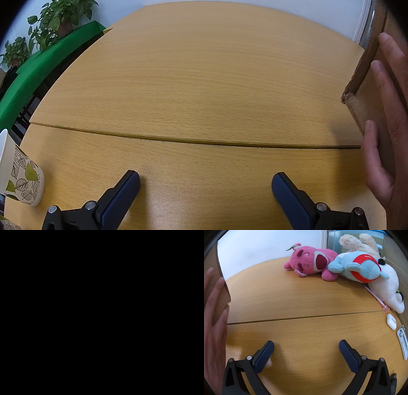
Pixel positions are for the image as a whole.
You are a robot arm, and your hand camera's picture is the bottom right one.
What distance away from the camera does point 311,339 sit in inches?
4.81

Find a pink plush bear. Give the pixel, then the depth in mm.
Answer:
(309, 263), 197 mm

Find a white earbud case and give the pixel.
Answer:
(391, 321)

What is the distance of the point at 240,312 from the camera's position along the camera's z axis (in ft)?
0.514

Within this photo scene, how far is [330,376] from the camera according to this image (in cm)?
8.6

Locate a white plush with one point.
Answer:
(387, 289)

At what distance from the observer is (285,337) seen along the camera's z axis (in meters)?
0.125

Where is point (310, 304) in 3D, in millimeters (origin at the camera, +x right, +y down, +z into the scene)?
(10, -29, 167)

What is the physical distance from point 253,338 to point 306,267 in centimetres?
24.2

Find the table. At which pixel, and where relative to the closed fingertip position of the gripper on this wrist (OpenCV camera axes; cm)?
(293, 298), offset (-3.1, -8.3, 5.0)

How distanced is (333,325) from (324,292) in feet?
0.317

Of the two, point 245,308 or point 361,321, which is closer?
point 361,321

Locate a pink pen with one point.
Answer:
(376, 297)

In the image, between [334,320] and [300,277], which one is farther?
[300,277]

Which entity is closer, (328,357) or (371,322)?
(328,357)

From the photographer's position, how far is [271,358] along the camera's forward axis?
103 millimetres

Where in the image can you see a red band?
(366,280)

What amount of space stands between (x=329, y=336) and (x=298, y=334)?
52mm

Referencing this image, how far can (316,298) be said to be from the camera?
0.179 m

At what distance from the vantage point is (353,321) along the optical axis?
0.455ft

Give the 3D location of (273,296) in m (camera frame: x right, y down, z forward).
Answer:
(-0.084, -0.057, 0.188)

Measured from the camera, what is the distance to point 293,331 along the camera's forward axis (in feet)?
0.428

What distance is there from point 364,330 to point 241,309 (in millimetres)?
305
